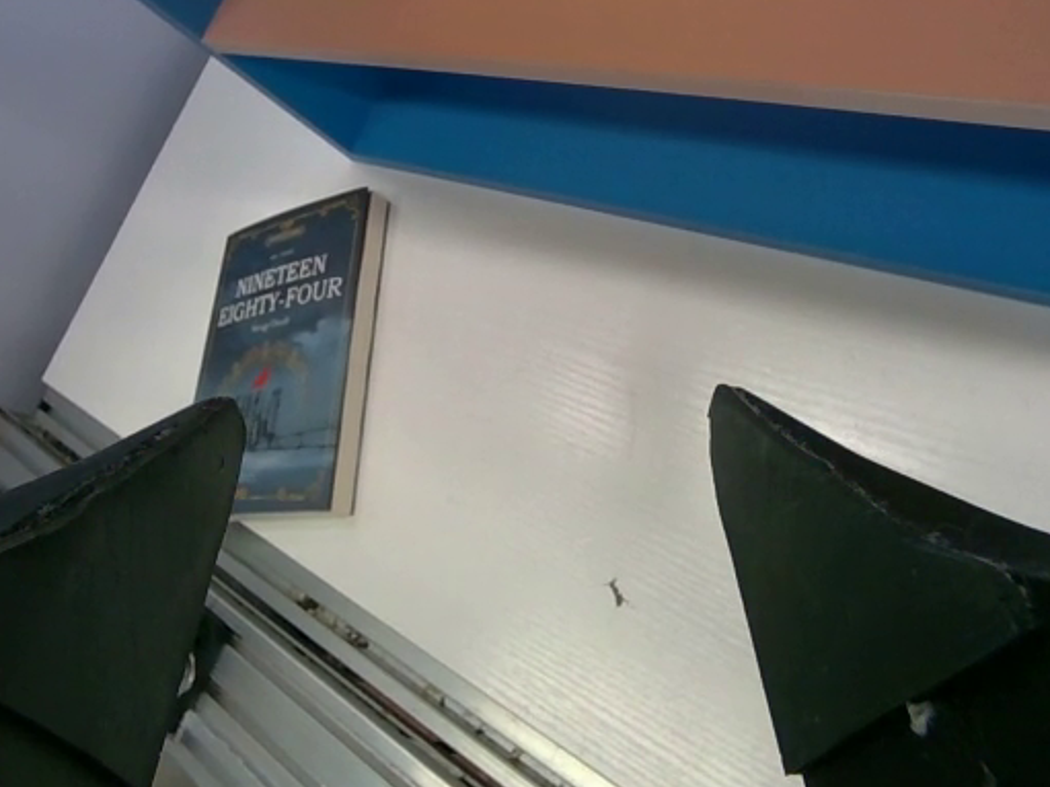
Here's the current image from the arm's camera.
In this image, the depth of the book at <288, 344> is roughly 51 centimetres.
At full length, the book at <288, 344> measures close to 21 centimetres.
